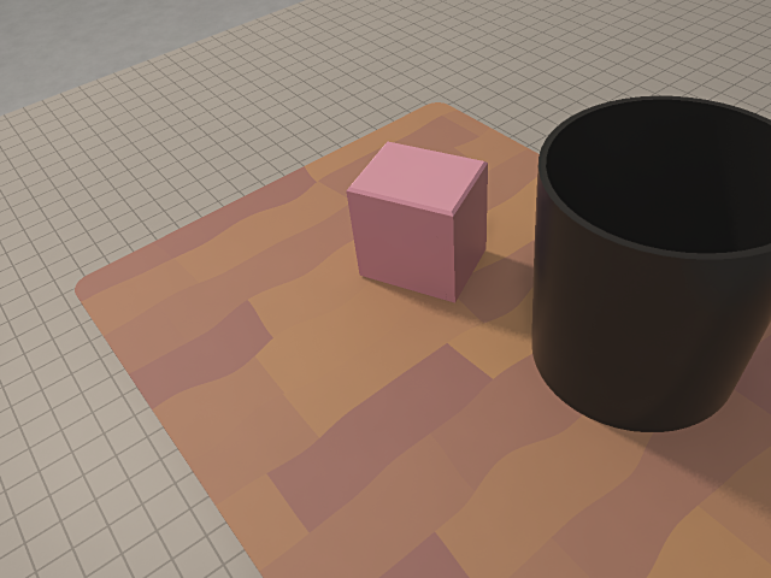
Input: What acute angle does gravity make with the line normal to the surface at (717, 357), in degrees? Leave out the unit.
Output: 87
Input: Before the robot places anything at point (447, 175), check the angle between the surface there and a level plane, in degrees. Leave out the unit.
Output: 0
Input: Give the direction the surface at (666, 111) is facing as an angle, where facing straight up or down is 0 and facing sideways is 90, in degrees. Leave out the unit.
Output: 89
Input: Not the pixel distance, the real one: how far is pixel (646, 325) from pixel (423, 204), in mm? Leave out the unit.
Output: 108
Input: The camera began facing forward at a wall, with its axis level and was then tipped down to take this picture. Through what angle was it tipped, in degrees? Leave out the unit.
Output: 45
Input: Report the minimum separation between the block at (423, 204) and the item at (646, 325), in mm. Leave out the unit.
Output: 36
